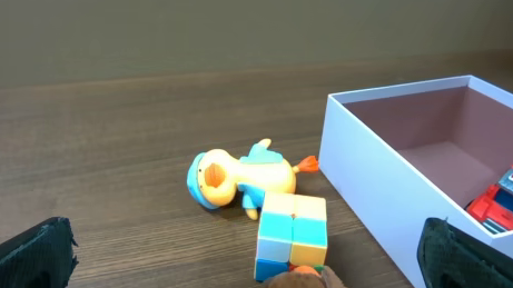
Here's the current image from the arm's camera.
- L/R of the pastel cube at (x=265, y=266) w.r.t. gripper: right
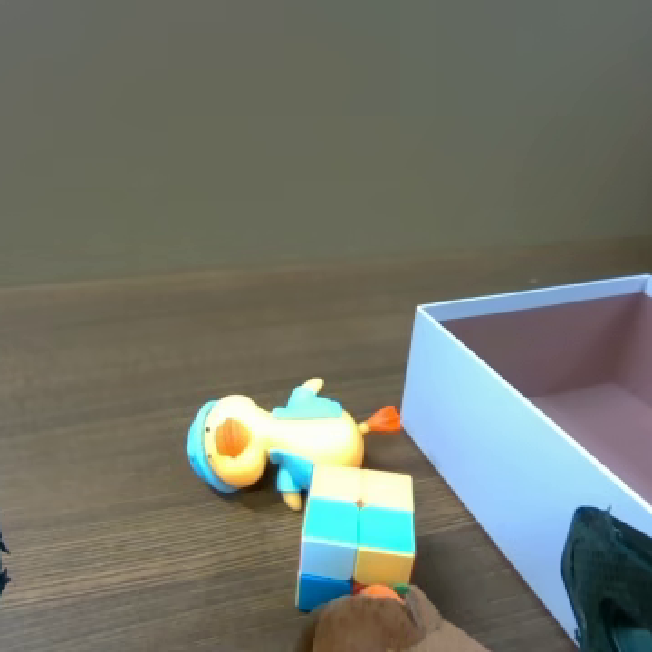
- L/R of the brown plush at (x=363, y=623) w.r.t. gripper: right
